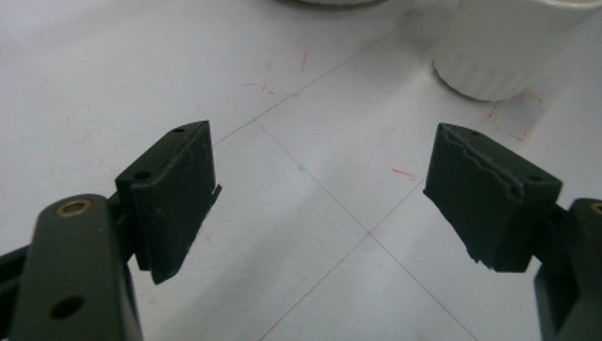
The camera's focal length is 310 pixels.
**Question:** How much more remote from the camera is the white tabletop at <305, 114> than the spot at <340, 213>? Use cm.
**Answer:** Roughly 3.0 cm

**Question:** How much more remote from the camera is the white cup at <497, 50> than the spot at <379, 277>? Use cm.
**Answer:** Roughly 2.4 cm

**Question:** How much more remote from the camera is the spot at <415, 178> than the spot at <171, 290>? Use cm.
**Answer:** Roughly 3.7 cm

